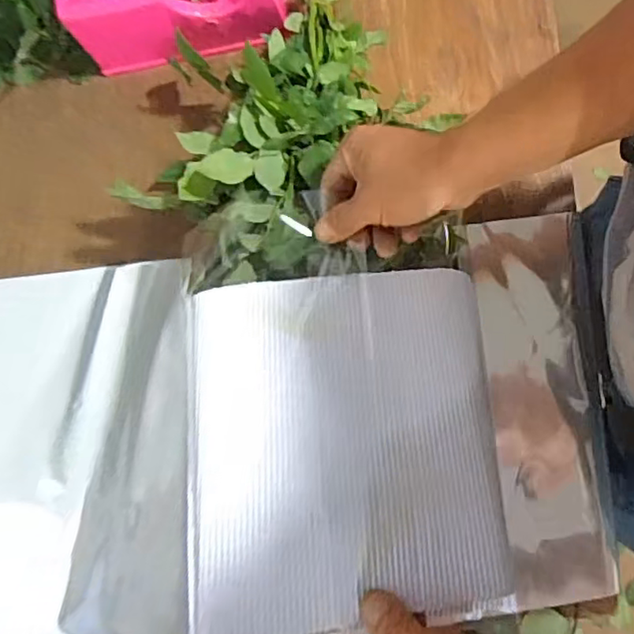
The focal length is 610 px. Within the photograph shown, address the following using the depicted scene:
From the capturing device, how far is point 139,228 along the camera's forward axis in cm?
61.3

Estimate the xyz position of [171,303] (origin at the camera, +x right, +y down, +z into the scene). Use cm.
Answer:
(-12.4, -2.1, 60.1)

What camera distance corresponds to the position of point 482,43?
58.9cm

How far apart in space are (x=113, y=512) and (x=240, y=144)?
32.2 cm

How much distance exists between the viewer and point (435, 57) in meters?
0.596

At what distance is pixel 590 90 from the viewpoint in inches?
12.98

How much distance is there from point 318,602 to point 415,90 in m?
0.454

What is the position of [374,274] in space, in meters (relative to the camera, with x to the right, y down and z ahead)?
(0.045, -0.034, 0.446)

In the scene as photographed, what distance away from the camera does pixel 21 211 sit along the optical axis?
642 millimetres

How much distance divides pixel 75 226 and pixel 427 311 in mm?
363

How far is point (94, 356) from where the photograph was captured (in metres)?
0.619

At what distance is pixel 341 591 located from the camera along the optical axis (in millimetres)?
392

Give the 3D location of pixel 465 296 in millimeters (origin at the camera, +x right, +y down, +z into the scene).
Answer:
(113, -17, 445)

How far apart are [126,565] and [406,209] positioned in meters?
0.374

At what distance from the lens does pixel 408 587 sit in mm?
391

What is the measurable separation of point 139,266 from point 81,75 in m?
0.220

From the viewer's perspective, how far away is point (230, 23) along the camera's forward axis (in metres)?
0.601
